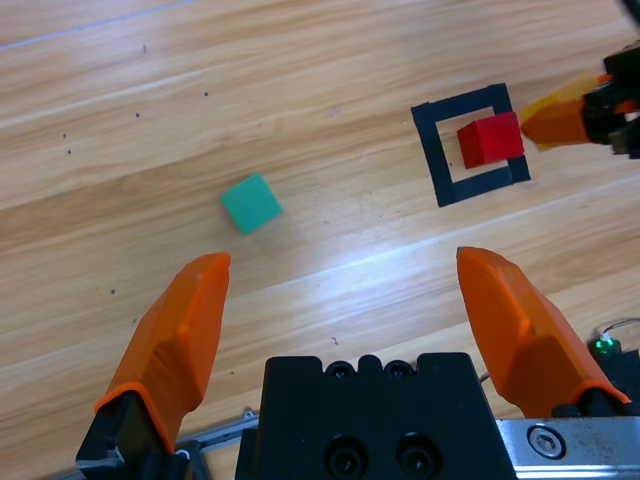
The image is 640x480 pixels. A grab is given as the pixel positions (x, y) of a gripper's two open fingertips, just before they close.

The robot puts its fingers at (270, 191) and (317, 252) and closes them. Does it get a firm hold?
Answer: No

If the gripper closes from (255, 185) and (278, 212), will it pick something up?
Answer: No

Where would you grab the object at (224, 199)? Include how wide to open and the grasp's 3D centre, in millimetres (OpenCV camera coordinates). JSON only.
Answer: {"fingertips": [[225, 224], [282, 188]], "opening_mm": 62, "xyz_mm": [-60, -34, 366]}

